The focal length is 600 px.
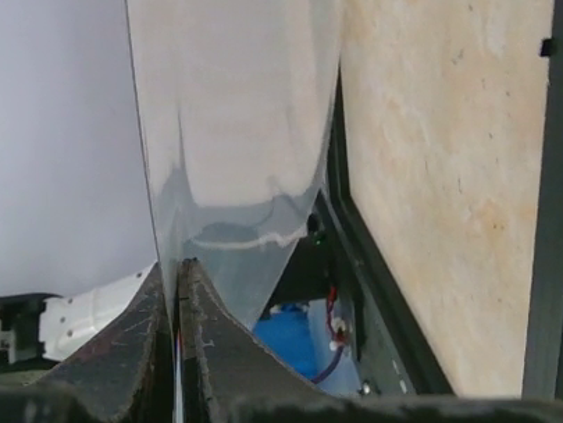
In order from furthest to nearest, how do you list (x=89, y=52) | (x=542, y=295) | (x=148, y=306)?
(x=89, y=52) > (x=542, y=295) > (x=148, y=306)

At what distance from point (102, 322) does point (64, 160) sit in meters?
0.311

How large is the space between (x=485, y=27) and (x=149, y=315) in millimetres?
152

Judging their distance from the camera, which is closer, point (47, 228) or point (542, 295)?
point (542, 295)

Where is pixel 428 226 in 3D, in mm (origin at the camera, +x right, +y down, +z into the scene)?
(69, 7, 303)

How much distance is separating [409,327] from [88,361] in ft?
0.962

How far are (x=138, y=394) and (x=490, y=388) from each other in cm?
21.9

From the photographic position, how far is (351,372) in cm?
60.2

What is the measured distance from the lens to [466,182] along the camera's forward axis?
24.3 centimetres

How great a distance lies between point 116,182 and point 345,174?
47.0 cm

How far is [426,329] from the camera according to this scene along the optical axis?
1.112 ft

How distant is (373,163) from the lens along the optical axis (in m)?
0.393

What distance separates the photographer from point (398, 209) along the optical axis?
0.352 metres

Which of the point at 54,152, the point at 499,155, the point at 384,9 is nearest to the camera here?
the point at 499,155

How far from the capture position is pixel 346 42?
40.3 centimetres

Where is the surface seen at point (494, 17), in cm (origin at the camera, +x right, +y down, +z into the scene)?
(6.5, -6.0, 19.4)

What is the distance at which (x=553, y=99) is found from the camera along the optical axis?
14.1cm

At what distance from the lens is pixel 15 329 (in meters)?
0.650

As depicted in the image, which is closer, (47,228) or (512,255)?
(512,255)

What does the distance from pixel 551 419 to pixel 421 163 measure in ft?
0.871

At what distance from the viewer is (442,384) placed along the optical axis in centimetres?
31.4

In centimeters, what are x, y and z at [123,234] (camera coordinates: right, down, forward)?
(-24.3, 3.5, 89.8)

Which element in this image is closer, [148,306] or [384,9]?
[148,306]
